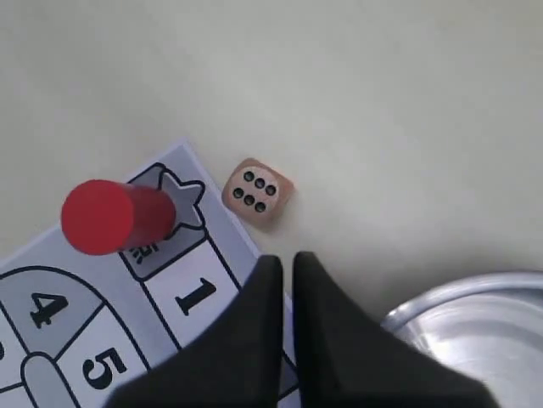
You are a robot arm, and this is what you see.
Q: What's the z-distance of the spot at (392, 147) from the camera?
A: Around 0.231 m.
Q: Estimate how far from the lens the spot at (165, 166) is.
A: Around 0.242 m.
Q: Range to the spot at (489, 263)?
A: Around 0.222 m.
Q: Guess how far the spot at (278, 139) is from the lens.
A: Around 0.237 m.
